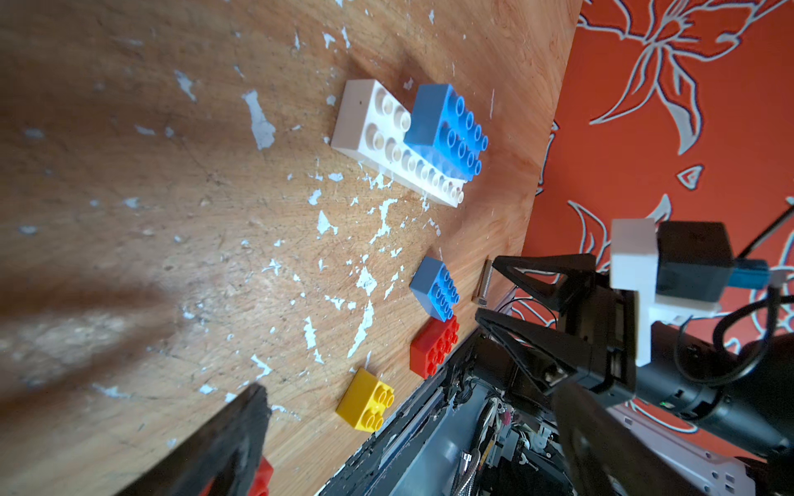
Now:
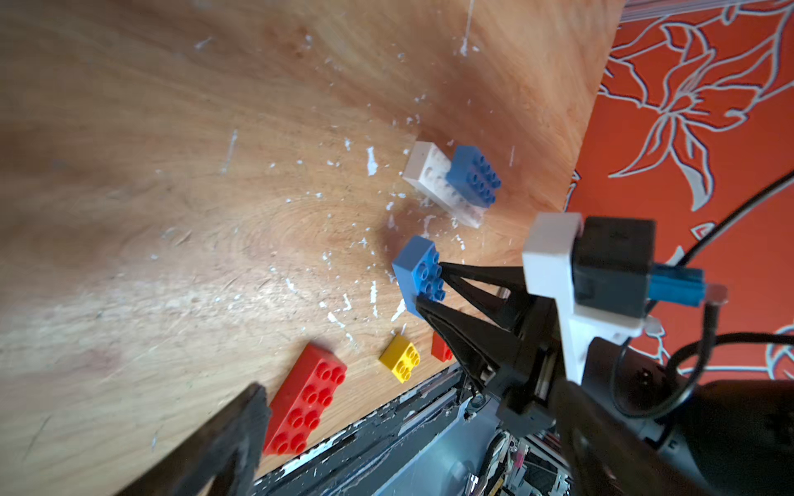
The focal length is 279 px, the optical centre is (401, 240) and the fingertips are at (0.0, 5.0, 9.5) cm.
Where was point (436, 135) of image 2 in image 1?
[383, 70]
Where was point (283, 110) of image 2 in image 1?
out of view
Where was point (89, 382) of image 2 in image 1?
out of view
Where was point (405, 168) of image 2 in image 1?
[334, 131]
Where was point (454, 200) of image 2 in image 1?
[421, 173]
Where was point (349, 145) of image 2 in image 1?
[191, 88]
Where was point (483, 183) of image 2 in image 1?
[465, 144]
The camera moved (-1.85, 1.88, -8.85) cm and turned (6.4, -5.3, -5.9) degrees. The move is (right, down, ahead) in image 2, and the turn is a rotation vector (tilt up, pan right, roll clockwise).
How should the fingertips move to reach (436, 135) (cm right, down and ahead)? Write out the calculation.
Same point in image 1: (383, 70)
Lens distortion: small
With the camera's turn undone = (383, 70) rotated by (-6.4, 5.3, 5.9) degrees = (424, 110)
Parallax in y = 110 - 135 = -25 px
Pixels from centre = 110 - 240 = -130 px
Depth = (focal length * move down - pixels from centre * move ahead) / parallax = (279 * 1.88 - (-130) * (-8.85)) / (-25) = (524.52 - 1150.5) / (-25) = -625.98 / (-25) = 25.0 cm
Right of the camera ≈ 3.2 cm
Down from the camera ≈ -8.8 cm
Offset = (right, down, depth) - fingertips = (3.2, -8.8, 25.0) - (0.0, 5.0, 9.5) = (3.2, -13.8, 15.5) cm
Would the fingertips close on that exact spot? no
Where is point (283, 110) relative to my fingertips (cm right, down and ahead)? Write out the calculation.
Same point in image 1: out of view, so can't triangulate
Estimated depth ≈ 15.1 cm
Right of the camera ≈ -6.4 cm
Down from the camera ≈ -6.6 cm
Offset = (right, down, depth) - fingertips = (-6.4, -6.6, 15.1) - (0.0, 5.0, 9.5) = (-6.4, -11.6, 5.6) cm
Would the fingertips close on that exact spot? no
